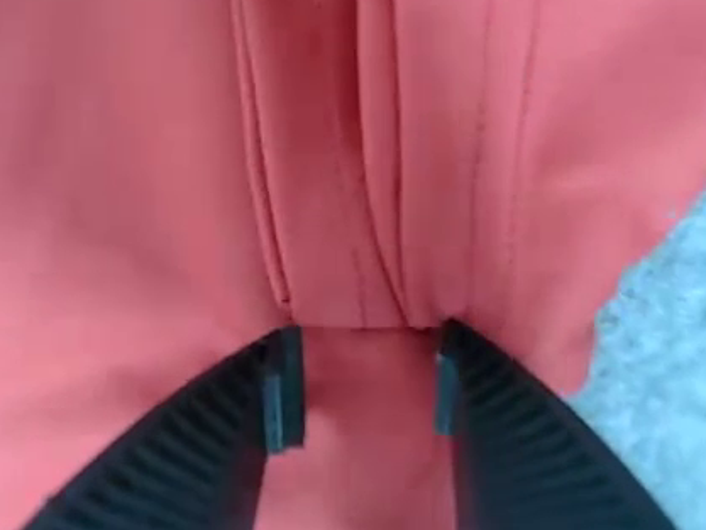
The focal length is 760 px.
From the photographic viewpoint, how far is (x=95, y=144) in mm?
117

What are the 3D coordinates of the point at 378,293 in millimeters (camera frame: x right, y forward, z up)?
(4, 127, -5)

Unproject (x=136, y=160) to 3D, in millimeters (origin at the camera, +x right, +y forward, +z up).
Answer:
(-34, 118, 16)

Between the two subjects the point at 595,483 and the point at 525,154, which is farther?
the point at 525,154

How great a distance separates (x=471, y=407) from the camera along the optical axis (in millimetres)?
109

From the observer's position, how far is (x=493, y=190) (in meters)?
0.12

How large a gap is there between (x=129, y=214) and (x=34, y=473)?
0.06 meters

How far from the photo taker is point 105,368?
0.14m

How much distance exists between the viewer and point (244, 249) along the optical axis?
0.408ft

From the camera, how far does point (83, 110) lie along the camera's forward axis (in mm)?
115

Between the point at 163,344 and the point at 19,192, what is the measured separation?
34 mm

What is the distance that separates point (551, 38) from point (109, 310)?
0.273 ft

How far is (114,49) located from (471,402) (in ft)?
0.24

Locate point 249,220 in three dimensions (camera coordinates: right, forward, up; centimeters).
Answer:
(-1.7, 12.2, 0.7)

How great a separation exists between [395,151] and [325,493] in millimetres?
66

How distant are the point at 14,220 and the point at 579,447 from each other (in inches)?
3.60

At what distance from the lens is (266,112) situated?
112mm

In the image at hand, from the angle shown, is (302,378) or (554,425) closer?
(554,425)

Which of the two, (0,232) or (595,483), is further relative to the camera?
(0,232)

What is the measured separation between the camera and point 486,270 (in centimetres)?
12.3

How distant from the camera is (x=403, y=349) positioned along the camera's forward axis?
0.13 meters
